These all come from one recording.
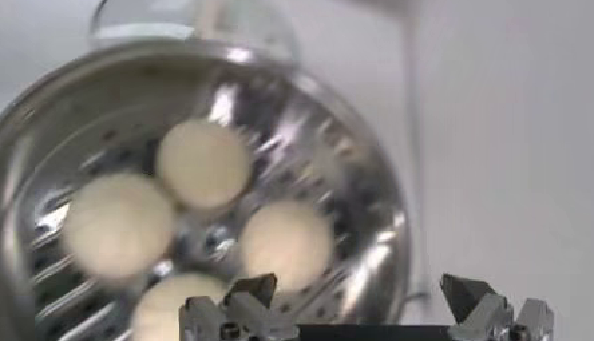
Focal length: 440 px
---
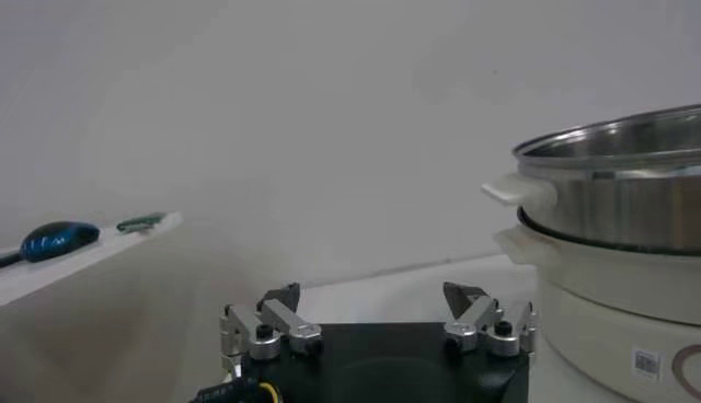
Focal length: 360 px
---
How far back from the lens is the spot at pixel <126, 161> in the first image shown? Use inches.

Estimated at 15.1 inches.

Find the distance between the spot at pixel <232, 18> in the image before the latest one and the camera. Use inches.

That's 27.2 inches.

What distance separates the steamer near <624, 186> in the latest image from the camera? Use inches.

About 10.0 inches from the camera.

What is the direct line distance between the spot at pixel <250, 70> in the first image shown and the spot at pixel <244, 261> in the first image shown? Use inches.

I'd say 6.5 inches.

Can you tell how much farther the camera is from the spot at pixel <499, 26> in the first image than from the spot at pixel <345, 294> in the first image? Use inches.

Roughly 5.8 inches.

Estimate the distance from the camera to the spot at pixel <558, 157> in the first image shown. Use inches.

Approximately 15.5 inches.

